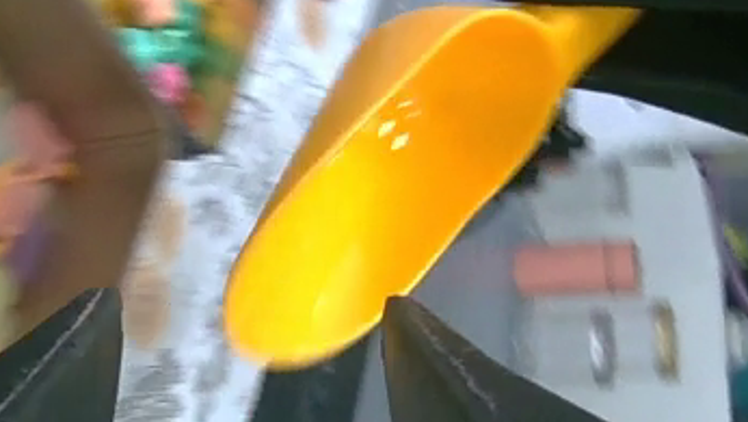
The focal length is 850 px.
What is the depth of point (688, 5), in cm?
22.6
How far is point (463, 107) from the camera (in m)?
0.227
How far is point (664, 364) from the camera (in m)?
0.897
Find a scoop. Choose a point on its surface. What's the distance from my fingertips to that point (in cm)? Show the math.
Where the fingertips would meet: at (249, 312), depth ≈ 14.9 cm
Scoop: at (435, 113), depth ≈ 22.8 cm
Forward = object depth − fingertip depth = 22.8 − 14.9 = 7.9 cm
Right of the fingertips ≈ 4.9 cm
Down from the fingertips ≈ -4.4 cm
Total distance = √(forward² + right² + down²) = √(7.9² + 4.9² + (-4.4)²) = 10.3 cm
